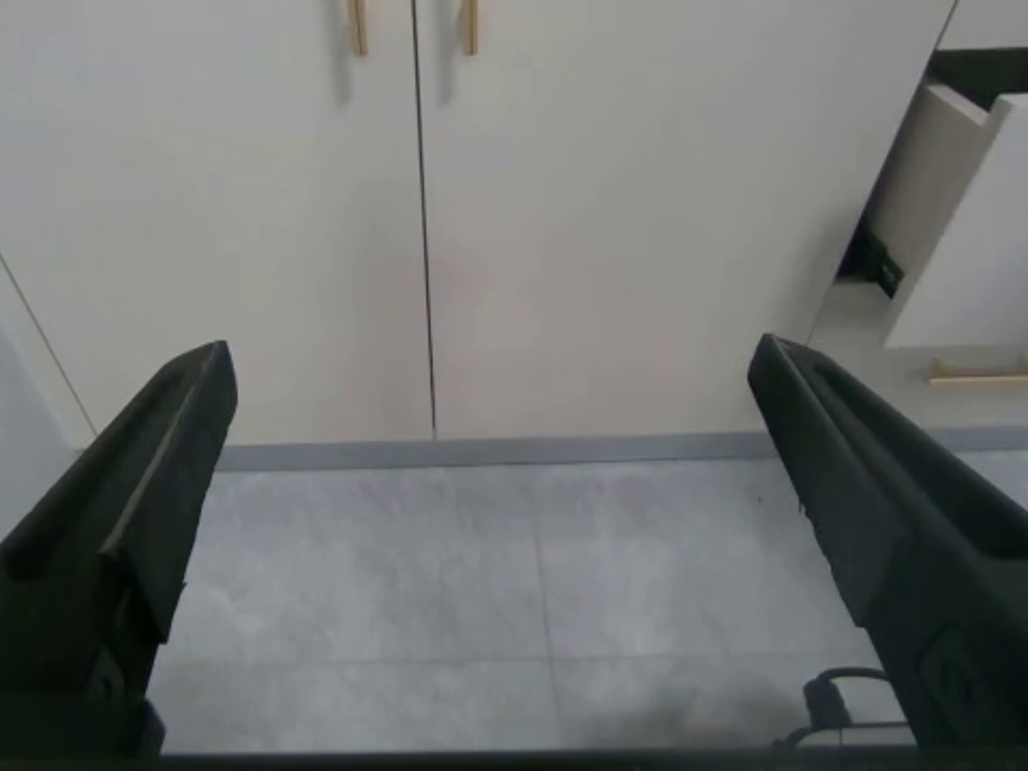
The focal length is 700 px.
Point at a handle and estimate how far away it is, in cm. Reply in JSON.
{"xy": [1026, 375], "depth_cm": 82.3}
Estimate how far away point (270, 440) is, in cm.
86.7
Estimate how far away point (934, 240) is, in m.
0.583
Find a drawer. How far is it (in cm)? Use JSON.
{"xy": [1001, 202], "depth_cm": 54.9}
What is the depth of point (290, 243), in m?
0.672
